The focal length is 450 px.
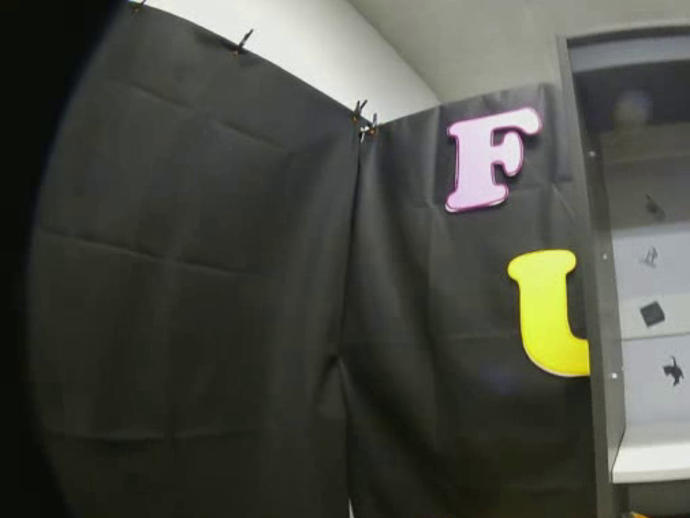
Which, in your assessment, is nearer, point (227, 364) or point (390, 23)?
point (227, 364)

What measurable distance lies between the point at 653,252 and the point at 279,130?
111.1cm

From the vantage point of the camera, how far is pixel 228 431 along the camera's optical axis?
91.9 cm

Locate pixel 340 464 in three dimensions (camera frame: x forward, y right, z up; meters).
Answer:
(1.064, -0.055, -0.602)

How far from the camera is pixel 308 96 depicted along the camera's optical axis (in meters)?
1.434

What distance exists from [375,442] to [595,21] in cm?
269.8

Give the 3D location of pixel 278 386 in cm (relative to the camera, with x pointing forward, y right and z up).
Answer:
(104.6, -18.5, -33.9)

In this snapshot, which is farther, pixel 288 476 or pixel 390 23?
pixel 390 23

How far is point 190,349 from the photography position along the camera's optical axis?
0.941 m

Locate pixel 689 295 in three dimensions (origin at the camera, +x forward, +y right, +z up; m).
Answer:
(0.536, 0.544, -0.057)

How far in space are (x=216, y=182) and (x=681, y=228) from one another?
1.063 metres

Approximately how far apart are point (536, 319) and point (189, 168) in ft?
3.109

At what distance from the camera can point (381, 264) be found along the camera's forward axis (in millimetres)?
1218

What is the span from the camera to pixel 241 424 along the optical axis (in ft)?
3.102

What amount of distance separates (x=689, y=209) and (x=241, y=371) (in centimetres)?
101.7

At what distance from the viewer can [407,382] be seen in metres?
1.037

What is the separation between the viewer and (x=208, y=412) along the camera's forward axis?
35.77 inches

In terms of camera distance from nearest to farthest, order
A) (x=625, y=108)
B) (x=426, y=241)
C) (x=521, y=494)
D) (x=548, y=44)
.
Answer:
(x=625, y=108) < (x=521, y=494) < (x=426, y=241) < (x=548, y=44)

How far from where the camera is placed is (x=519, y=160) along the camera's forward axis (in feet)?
3.464

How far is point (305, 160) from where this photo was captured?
4.447ft

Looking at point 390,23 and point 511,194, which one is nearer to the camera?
point 511,194

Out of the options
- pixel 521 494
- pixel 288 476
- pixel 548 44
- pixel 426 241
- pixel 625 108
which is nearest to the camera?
pixel 625 108

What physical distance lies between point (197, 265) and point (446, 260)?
0.623 metres
